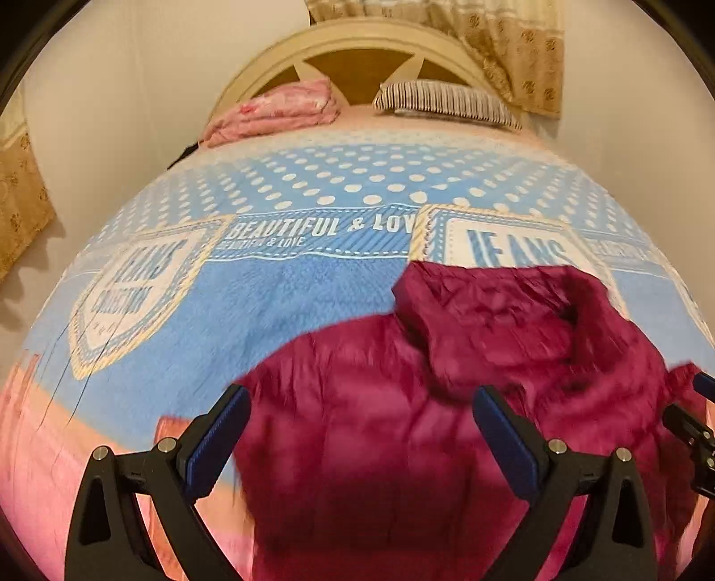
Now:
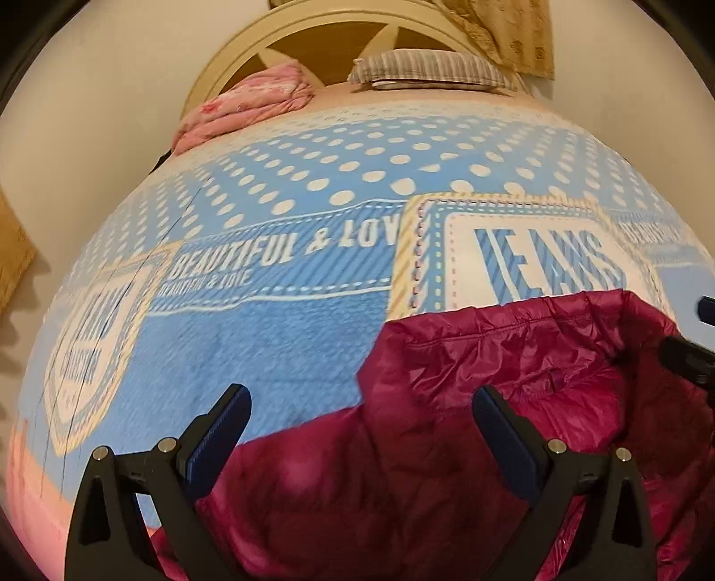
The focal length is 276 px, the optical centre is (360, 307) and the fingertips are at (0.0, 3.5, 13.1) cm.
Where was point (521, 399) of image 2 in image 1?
[493, 323]
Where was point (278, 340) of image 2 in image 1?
[329, 279]
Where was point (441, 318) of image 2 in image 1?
[443, 267]
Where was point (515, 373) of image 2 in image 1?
[488, 307]
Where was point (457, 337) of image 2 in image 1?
[453, 279]
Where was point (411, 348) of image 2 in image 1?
[425, 278]
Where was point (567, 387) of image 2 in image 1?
[526, 323]
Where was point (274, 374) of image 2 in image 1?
[328, 297]
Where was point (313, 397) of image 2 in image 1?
[356, 312]
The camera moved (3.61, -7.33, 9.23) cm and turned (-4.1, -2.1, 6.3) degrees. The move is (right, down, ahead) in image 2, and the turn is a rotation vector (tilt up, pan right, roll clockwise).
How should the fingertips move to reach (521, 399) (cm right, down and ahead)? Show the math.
Match in image 1: (493, 323)
Lens distortion: too large to triangulate
Depth by eye ≈ 14.0 cm
Right of the camera ≈ 9.8 cm
Down from the camera ≈ 5.6 cm
Offset = (right, down, depth) - fingertips = (9.8, 5.6, 14.0) - (0.0, 3.5, 13.1) = (9.8, 2.1, 0.9) cm
If I closed now, would that point be between the fingertips? no
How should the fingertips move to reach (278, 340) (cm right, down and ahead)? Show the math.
Match in image 1: (329, 279)
Lens distortion: small
Corrected for the turn = (329, 279) rotated by (4.1, 2.1, -6.3) degrees = (335, 262)
Shift in y = 262 - 340 = -78 px
Pixels from centre = 262 - 307 = -45 px
Depth = (focal length · move down - pixels from centre · move ahead) / shift = (276 · (-7.33) - (-45) · 9.23) / (-78) = (-2023.08 - (-415.35)) / (-78) = -1607.73 / (-78) = 20.6 cm
Right of the camera ≈ -6.3 cm
Down from the camera ≈ 2.5 cm
Offset = (right, down, depth) - fingertips = (-6.3, 2.5, 20.6) - (0.0, 3.5, 13.1) = (-6.3, -1.0, 7.5) cm
If I closed now, would that point be between the fingertips? no
